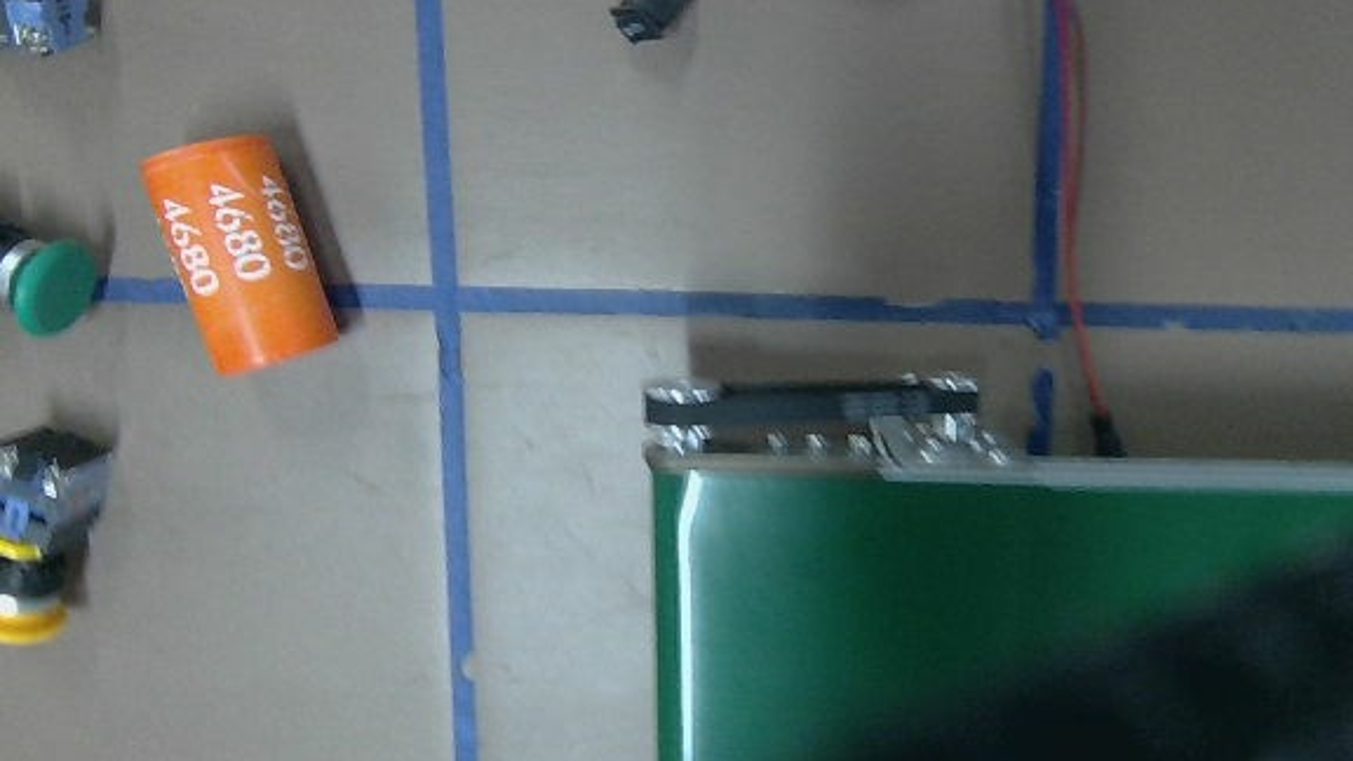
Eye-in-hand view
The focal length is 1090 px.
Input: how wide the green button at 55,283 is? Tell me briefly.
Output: roughly 1.4 in
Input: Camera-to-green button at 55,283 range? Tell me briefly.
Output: Estimated at 16.0 in.
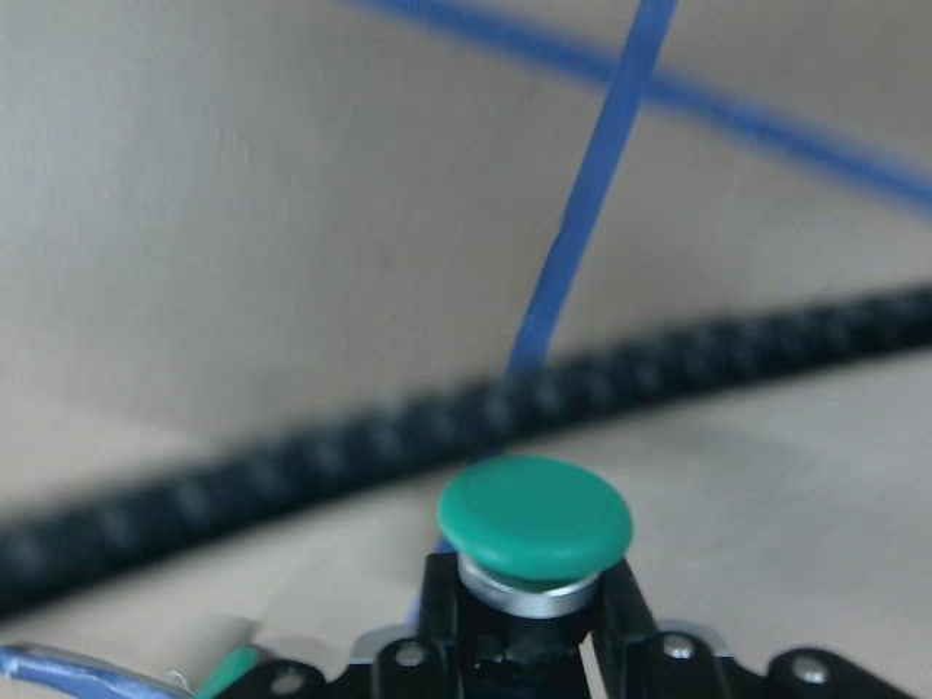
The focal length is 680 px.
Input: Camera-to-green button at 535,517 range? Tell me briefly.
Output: Estimated at 5.8 in.
